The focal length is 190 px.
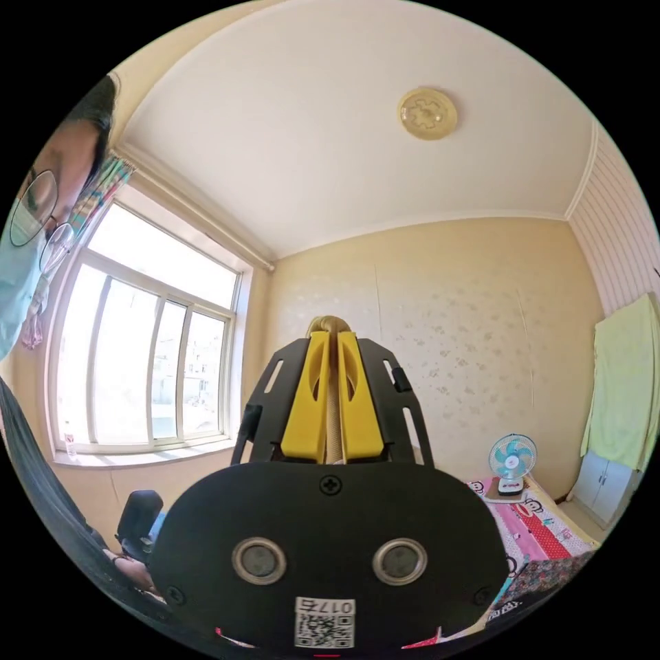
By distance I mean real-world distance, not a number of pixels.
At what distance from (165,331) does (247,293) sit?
1.265 m

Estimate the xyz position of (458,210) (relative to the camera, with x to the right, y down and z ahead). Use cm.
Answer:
(154.6, -152.7, 171.0)

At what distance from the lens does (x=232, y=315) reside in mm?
2533

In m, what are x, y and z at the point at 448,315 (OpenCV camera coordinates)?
(1.213, -0.224, 1.742)

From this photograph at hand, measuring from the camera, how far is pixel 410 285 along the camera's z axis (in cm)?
198.2

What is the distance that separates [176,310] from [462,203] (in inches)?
140.04

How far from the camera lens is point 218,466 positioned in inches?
65.42

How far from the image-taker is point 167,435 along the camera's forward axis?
1.463 metres

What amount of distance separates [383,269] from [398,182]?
1010 mm

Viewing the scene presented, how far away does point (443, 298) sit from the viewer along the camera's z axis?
5.875ft

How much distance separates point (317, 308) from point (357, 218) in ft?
4.170

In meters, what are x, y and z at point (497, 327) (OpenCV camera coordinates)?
(1.671, -0.102, 1.487)

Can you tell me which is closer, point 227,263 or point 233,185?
point 233,185

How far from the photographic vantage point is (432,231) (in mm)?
1948

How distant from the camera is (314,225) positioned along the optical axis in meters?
2.317

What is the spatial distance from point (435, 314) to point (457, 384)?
0.740 m

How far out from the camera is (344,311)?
7.538ft

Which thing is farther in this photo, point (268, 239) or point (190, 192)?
point (268, 239)

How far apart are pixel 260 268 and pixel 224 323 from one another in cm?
103.3

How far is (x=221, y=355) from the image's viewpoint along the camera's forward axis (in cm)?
237.0
